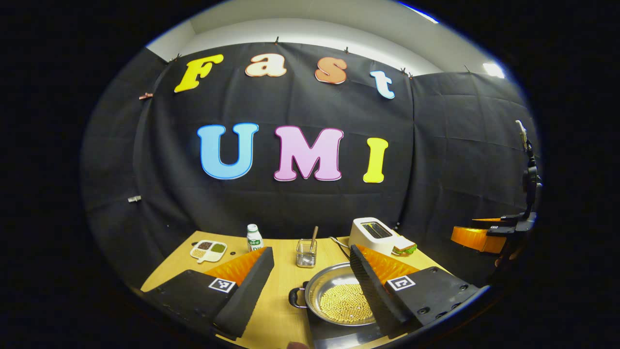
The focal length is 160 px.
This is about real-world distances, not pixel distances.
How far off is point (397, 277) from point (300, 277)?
52.4cm

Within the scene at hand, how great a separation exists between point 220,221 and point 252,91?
2.788 feet

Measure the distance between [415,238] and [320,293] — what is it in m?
0.940

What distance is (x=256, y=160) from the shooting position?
764 mm

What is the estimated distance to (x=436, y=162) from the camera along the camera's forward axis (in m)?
0.797

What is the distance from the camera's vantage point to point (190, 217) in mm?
697

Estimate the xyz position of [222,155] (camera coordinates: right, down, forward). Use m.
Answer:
(-0.454, -0.130, 0.722)

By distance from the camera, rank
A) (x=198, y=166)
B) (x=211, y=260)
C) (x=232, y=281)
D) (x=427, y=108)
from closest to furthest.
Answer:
(x=232, y=281) → (x=211, y=260) → (x=198, y=166) → (x=427, y=108)

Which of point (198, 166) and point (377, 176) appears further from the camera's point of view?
point (377, 176)

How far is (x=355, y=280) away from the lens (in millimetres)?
358

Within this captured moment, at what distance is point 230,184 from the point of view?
746 millimetres

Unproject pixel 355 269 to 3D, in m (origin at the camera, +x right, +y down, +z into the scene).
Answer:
(0.042, 0.093, 0.111)

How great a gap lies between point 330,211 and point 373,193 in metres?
0.306

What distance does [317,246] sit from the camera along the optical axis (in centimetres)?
66.7

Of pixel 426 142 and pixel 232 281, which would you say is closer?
pixel 232 281

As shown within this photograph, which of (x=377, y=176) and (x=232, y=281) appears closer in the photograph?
(x=232, y=281)

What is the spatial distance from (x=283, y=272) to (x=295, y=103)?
91.7cm

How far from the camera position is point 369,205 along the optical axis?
91.5 centimetres

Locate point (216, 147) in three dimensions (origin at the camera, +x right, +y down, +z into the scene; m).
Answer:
(-0.486, -0.183, 0.703)

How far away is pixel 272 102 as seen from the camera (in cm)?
73.7

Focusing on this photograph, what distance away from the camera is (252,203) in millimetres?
786

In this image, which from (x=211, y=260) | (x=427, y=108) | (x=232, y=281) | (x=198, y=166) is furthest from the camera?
(x=427, y=108)

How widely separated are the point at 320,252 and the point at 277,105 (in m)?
0.864
